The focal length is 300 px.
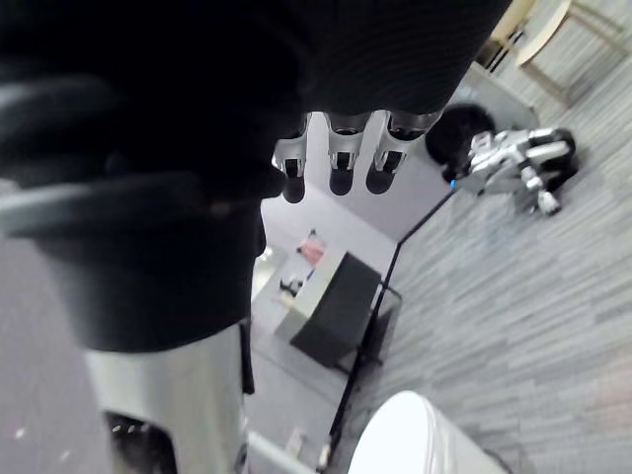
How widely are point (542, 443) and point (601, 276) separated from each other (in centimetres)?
63.2

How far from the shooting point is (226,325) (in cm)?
10.9

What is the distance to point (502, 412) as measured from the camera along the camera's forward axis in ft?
3.78

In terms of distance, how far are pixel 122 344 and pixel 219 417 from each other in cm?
6.4

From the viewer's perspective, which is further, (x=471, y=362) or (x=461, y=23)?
(x=471, y=362)

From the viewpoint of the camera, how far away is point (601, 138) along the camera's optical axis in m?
1.43

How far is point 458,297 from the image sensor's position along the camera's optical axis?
185.7 cm

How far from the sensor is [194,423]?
0.11 meters

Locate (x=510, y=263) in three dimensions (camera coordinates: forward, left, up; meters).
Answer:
(1.584, -1.073, -0.077)

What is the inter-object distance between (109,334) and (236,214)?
40mm

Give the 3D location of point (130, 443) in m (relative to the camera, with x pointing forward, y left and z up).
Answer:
(0.106, 0.064, -0.070)

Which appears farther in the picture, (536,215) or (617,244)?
(536,215)

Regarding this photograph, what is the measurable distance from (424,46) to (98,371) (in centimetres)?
13.1

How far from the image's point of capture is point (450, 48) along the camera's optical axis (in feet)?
0.23

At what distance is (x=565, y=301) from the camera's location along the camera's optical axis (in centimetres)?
117.0

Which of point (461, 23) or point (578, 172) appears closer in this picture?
point (461, 23)

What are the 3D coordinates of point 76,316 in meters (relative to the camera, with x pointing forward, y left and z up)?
(0.068, 0.053, -0.016)

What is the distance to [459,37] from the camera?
69 mm

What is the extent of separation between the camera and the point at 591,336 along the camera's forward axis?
3.238 ft

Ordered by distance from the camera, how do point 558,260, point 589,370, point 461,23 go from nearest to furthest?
point 461,23
point 589,370
point 558,260

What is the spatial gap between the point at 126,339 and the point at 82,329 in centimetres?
1.1

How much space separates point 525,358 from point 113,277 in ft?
4.99

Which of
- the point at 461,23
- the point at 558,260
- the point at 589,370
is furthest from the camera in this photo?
the point at 558,260
